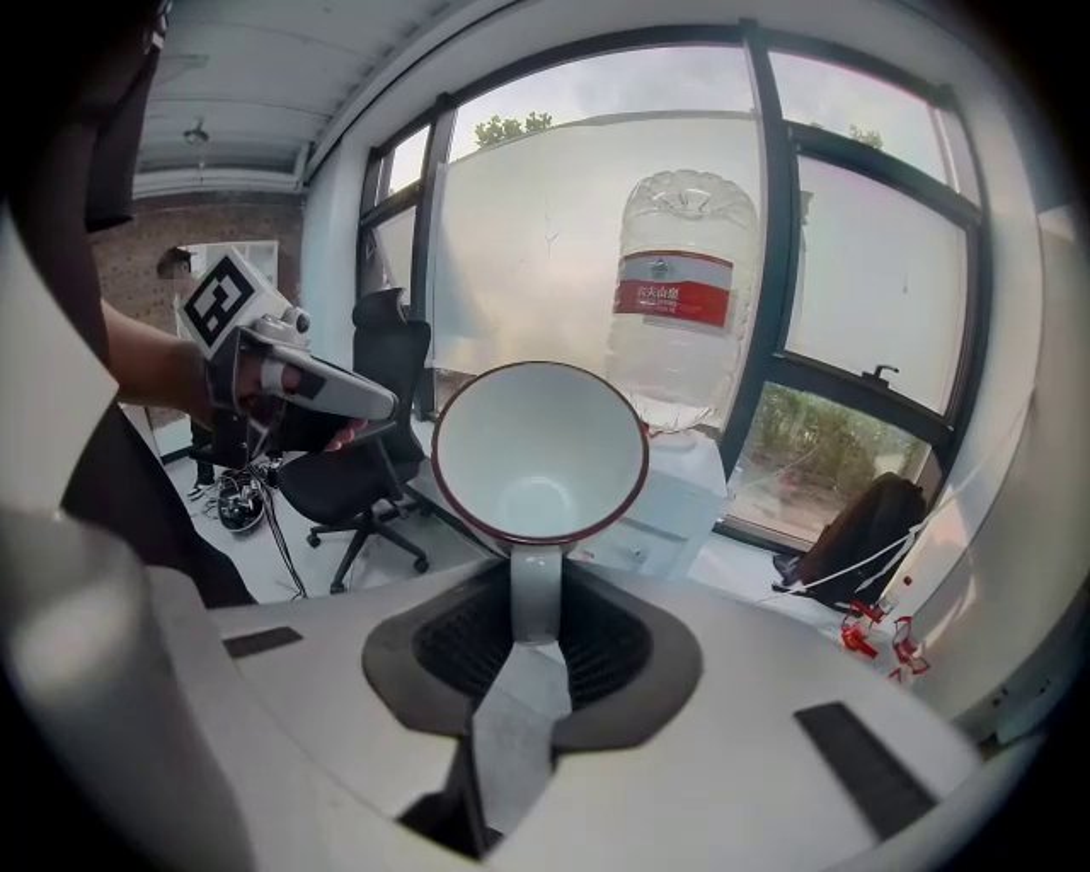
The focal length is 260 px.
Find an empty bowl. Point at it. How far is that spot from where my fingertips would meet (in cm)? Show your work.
Where the fingertips would meet: at (526, 551), depth ≈ 10.7 cm
Empty bowl: at (537, 452), depth ≈ 11.0 cm
Ahead = object depth - fingertip depth = 11.0 - 10.7 = 0.3 cm
Right of the fingertips ≈ 0.5 cm
Down from the fingertips ≈ -4.4 cm
Distance = √(ahead² + right² + down²) = √(0.3² + 0.5² + (-4.4)²) = 4.4 cm
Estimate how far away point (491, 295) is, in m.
1.210
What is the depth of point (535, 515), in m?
0.097
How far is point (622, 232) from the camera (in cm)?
39.4
